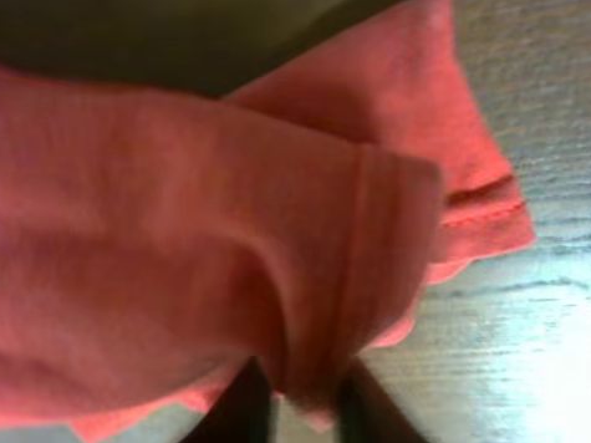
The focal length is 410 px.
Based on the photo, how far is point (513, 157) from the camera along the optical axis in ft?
0.342

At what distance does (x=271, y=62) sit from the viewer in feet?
0.362

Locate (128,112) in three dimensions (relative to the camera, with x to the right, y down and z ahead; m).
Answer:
(-0.044, -0.029, 0.108)

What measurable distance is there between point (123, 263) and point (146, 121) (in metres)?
0.042

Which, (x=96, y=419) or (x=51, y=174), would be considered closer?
(x=51, y=174)

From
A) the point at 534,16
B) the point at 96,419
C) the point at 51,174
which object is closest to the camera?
the point at 534,16

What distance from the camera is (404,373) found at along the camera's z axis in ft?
0.423

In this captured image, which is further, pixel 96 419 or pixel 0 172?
pixel 96 419

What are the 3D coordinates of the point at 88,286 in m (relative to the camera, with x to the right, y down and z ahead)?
(-0.062, 0.020, 0.123)

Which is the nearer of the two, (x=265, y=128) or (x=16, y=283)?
(x=265, y=128)

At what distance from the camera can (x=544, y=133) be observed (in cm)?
10.1

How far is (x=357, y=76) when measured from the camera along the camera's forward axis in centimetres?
9.9

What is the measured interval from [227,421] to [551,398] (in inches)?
4.34

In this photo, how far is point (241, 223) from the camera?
107 mm

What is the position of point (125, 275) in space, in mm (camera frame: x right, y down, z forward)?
(-51, 16, 121)

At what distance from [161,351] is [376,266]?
7.2 centimetres

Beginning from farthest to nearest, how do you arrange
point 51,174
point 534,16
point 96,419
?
point 96,419 > point 51,174 > point 534,16

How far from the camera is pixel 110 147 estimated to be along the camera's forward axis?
0.363 ft

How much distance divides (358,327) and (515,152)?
6.1 cm

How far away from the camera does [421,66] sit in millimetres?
96

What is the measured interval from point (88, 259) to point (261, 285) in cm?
5.4

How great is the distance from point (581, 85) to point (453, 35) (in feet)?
0.110

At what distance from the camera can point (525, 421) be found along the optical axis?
12.5 cm
